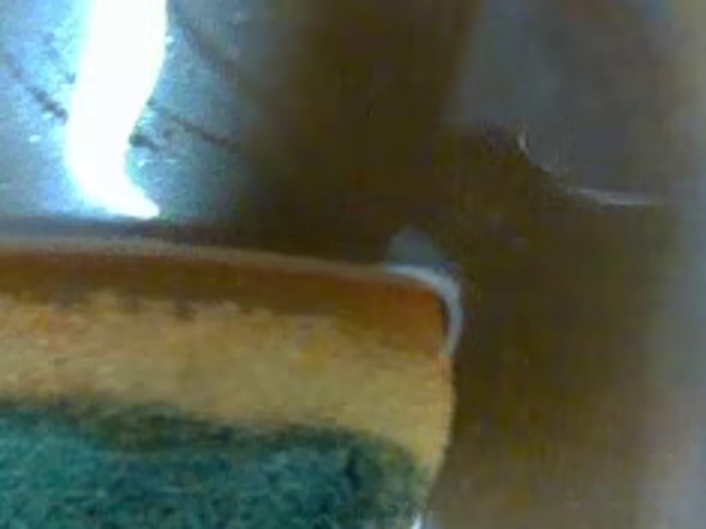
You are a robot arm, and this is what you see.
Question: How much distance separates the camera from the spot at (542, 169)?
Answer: 85 mm

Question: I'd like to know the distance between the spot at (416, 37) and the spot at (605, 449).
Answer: 41 mm

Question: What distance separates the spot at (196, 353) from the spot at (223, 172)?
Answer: 17 mm

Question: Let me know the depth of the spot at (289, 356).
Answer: 76 mm

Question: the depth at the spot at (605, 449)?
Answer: 94 mm

